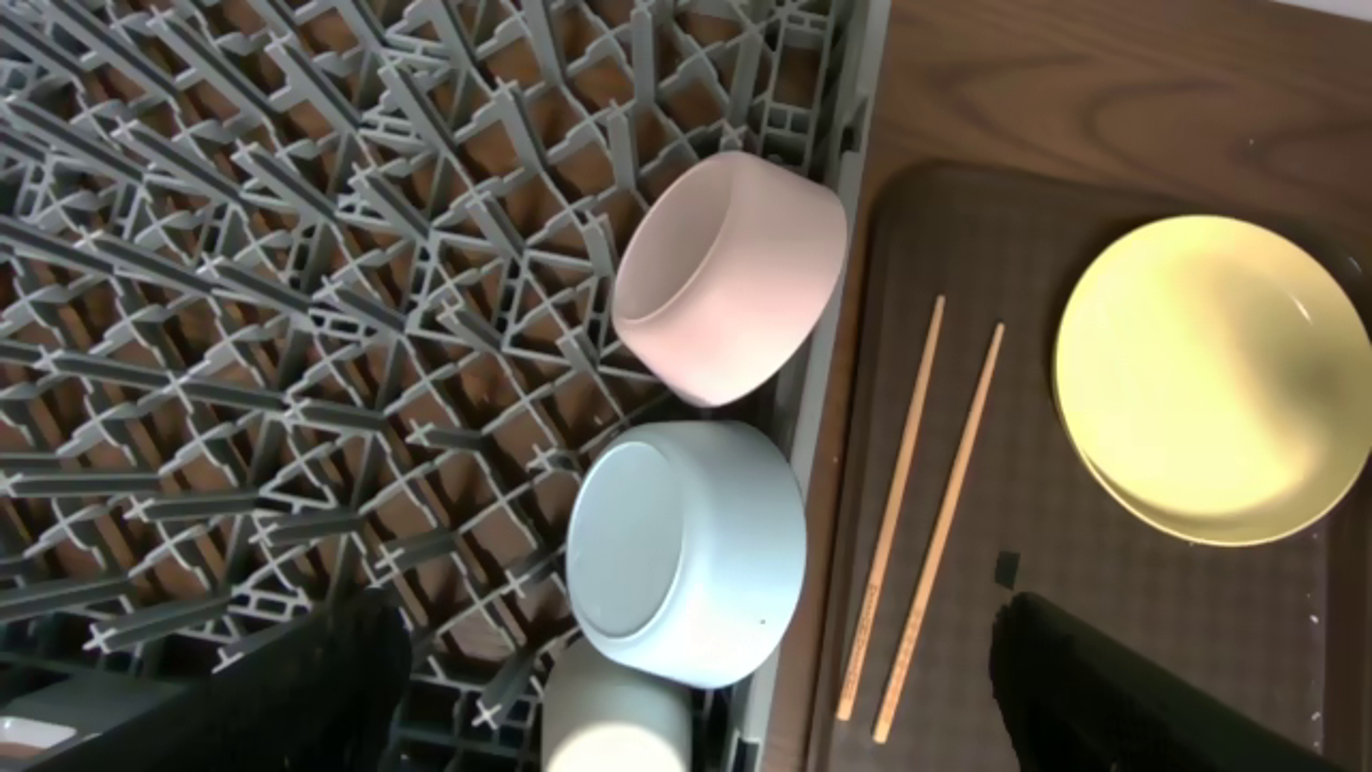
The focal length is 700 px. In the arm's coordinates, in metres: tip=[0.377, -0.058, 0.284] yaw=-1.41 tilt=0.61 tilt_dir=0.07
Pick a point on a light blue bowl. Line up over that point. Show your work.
Light blue bowl: pixel (684, 552)
Spot straight below the gripper: (658, 542)
Error right in the image ≈ 0.010 m
Error up in the image ≈ -0.003 m
Image right, in the arm's axes = (cos(yaw), sin(yaw)) = (cos(-1.41), sin(-1.41)) = (0.160, -0.987)
Image up, in the arm's axes = (-sin(yaw), cos(yaw)) = (0.987, 0.160)
Move = error right · image right + error up · image up = 0.010 · (0.160, -0.987) + (-0.003) · (0.987, 0.160) = (-0.001, -0.010) m
Goal = tip + move = (0.377, -0.058) + (-0.001, -0.010) = (0.376, -0.068) m
Distance to move = √((-0.001)² + (-0.010)²) = 0.010 m
Already lined up (within 0.02 m)? 0.010 < 0.02, so yes
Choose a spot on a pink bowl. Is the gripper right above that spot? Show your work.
Pink bowl: pixel (729, 279)
Spot straight below the gripper: (658, 542)
Error right in the image ≈ 0.026 m
Error up in the image ≈ 0.101 m
Image right, in the arm's axes = (cos(yaw), sin(yaw)) = (cos(-1.41), sin(-1.41)) = (0.160, -0.987)
Image up, in the arm's axes = (-sin(yaw), cos(yaw)) = (0.987, 0.160)
Move = error right · image right + error up · image up = 0.026 · (0.160, -0.987) + 0.101 · (0.987, 0.160) = (0.104, -0.010) m
Goal = tip + move = (0.377, -0.058) + (0.104, -0.010) = (0.481, -0.068) m
Distance to move = √(0.104² + (-0.010)²) = 0.104 m
Lined up (within 0.02 m)? 0.104 ≥ 0.02, so no
